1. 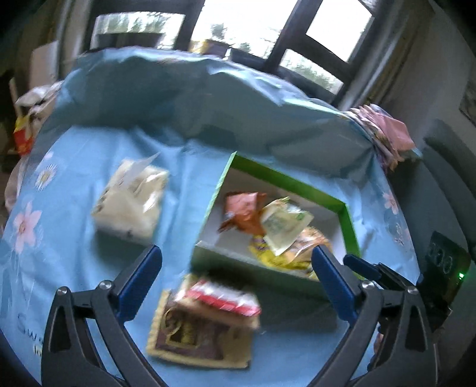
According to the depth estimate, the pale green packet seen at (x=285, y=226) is 11.0 in from the camera.
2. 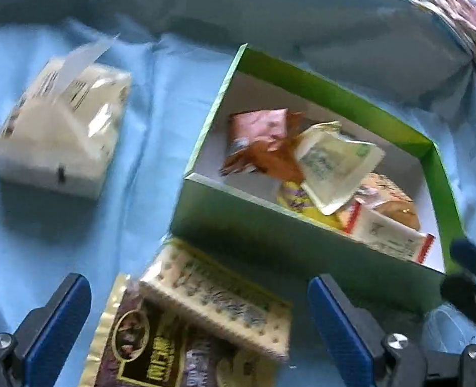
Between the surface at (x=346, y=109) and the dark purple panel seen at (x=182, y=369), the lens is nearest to the dark purple panel seen at (x=182, y=369).
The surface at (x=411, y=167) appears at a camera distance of 14.4 in.
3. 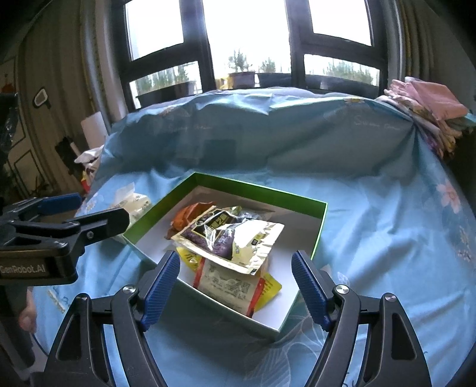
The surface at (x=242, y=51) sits 34.8 in from the camera.
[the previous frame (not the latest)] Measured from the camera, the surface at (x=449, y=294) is 5.1 in away.
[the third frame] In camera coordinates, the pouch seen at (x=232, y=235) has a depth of 8.9 in.
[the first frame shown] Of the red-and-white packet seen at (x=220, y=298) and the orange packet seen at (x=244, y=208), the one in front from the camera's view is the red-and-white packet.
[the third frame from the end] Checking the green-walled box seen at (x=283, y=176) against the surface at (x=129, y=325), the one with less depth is the surface at (x=129, y=325).
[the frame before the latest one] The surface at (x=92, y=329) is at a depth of 6.5 in.
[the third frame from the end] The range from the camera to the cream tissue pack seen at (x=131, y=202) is 7.8 in.
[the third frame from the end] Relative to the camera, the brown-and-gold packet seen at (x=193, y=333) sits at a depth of 6.1 in.
